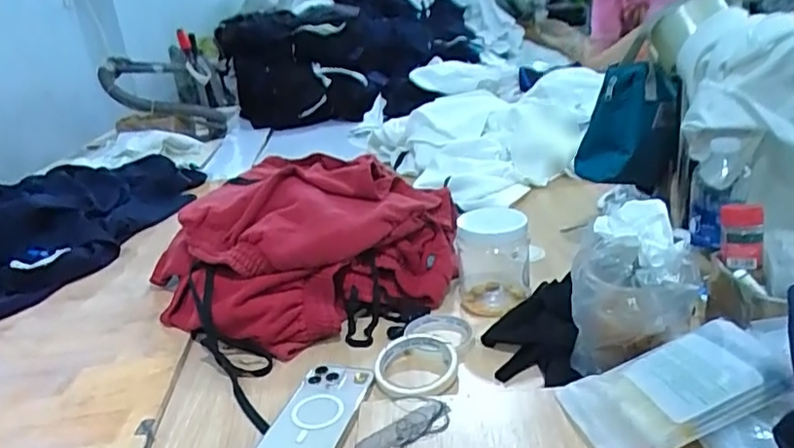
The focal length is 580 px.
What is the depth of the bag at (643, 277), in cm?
56.3
